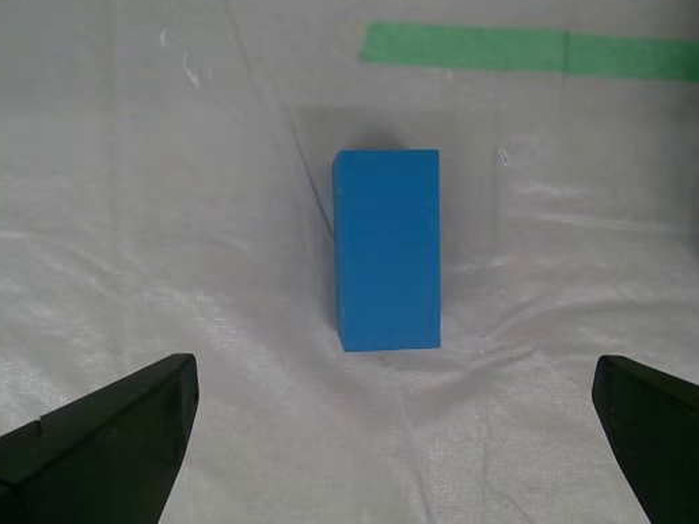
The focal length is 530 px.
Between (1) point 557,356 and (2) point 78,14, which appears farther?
(1) point 557,356

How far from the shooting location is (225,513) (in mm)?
248

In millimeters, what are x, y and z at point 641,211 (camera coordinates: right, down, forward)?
(142, -25, 260)

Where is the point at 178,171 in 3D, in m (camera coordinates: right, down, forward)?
(-0.075, -0.039, 0.235)

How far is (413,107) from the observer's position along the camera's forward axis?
24.3 cm

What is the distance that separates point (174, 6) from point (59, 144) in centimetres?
7.7

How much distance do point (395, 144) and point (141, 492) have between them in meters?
0.19

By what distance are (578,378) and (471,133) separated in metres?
0.13

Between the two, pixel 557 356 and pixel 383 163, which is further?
pixel 557 356

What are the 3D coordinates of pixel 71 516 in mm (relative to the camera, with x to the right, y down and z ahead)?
(-35, 32, 64)

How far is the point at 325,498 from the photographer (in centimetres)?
25.2

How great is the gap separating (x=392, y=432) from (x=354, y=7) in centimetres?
19.5

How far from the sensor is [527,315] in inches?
10.17

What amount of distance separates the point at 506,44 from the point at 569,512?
23.2 cm

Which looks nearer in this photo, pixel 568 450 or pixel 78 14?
pixel 78 14

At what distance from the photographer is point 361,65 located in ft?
0.78

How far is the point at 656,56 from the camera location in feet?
0.83

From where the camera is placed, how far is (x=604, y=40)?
25.1 centimetres

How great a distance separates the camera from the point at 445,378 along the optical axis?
256 millimetres

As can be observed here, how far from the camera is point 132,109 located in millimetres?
231

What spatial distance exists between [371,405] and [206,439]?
7.9cm
